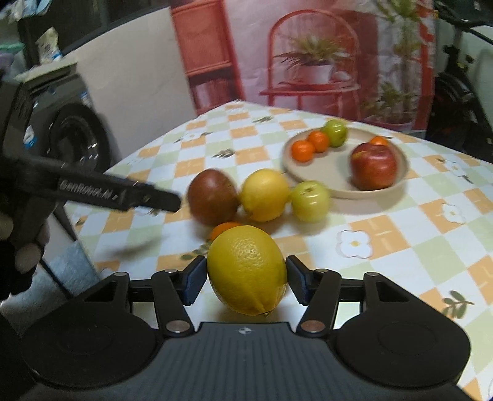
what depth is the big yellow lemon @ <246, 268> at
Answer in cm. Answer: Close to 11.8 cm.
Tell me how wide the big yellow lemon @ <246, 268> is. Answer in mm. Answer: About 45 mm.
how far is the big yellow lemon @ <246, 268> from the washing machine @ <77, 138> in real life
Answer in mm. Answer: It comes to 1353 mm.
